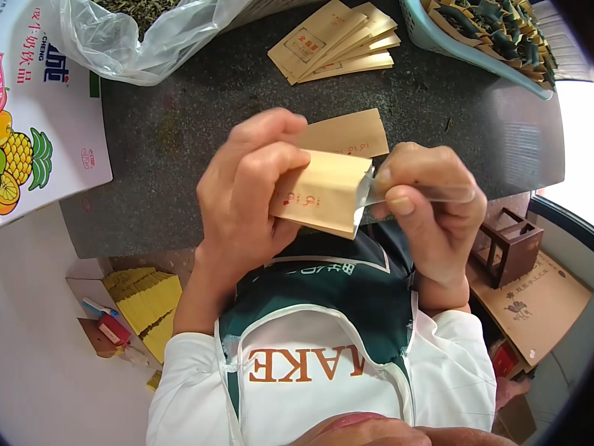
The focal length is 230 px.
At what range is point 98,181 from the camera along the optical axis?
233mm

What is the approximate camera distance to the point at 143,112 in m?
0.229

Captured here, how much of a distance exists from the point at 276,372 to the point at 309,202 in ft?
0.525

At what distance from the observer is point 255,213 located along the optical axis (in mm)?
129

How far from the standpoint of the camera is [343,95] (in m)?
0.217

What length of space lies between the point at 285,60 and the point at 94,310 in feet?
4.939

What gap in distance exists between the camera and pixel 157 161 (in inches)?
9.92

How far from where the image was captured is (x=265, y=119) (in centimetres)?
12.5

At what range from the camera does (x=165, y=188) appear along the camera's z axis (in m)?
0.265

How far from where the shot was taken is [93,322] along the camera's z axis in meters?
0.792

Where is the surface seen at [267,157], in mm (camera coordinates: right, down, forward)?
(-15, -34, 115)

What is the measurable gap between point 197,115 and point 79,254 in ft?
1.432

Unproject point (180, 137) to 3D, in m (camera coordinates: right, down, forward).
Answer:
(-0.143, -0.106, 0.240)

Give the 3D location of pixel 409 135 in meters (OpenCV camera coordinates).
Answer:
(0.132, -0.098, 0.226)

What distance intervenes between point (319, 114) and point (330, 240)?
0.183 m

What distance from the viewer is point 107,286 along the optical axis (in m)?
1.078

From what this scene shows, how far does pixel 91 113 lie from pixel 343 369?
449 millimetres
